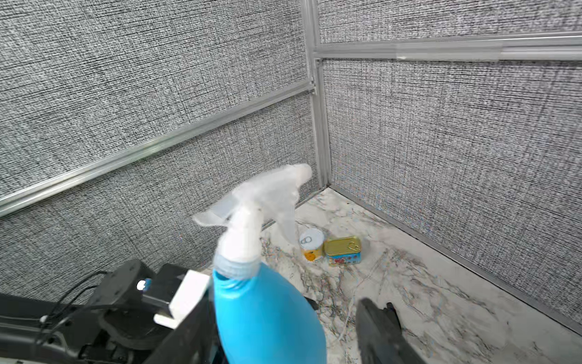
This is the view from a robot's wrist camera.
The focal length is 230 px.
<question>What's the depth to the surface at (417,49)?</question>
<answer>49.8cm</answer>
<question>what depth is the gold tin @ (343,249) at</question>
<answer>64.4cm</answer>
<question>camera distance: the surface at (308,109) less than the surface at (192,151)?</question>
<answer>no</answer>
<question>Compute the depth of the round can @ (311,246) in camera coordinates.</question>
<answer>65.7cm</answer>
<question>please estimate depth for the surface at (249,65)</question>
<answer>66.5cm</answer>
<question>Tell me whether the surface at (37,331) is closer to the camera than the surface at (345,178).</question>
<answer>yes</answer>
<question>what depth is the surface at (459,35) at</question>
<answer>44.7cm</answer>
